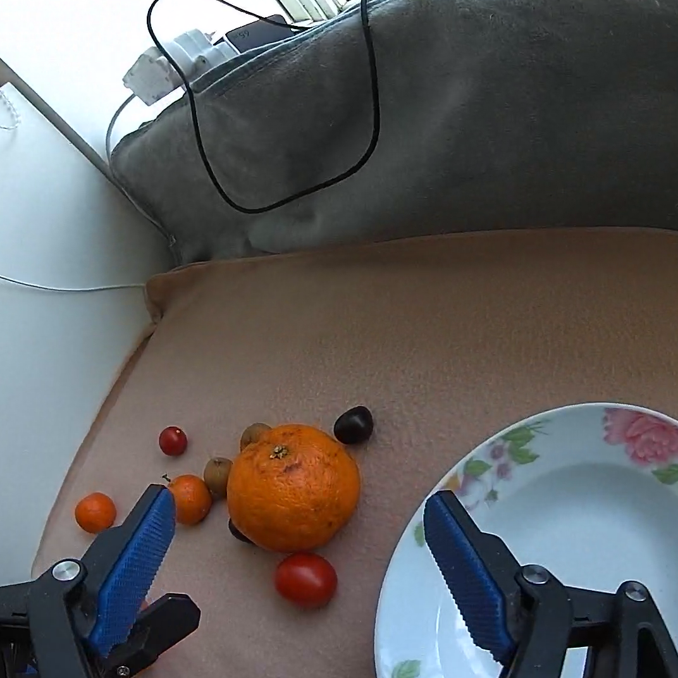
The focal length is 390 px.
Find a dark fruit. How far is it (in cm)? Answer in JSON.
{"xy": [353, 424], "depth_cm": 23.8}
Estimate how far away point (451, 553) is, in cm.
8.8
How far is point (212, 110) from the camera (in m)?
0.226
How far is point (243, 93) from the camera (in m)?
0.205
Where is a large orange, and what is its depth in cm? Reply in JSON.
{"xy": [294, 486], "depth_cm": 20.3}
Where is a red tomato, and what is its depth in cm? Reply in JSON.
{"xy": [304, 578], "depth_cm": 19.7}
